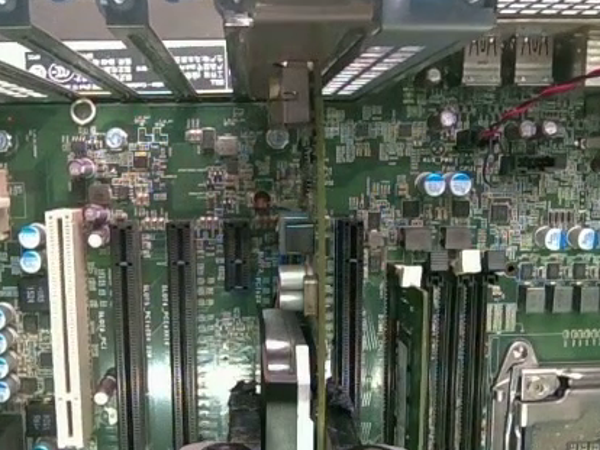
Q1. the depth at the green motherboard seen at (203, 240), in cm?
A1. 20.9 centimetres.

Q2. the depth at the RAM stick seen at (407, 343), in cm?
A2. 19.8 centimetres.

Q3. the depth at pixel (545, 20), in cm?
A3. 17.7 centimetres.

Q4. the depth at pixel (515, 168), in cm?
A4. 20.4 centimetres.

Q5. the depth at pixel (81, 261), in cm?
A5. 20.0 centimetres.

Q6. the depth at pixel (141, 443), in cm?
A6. 21.3 centimetres.

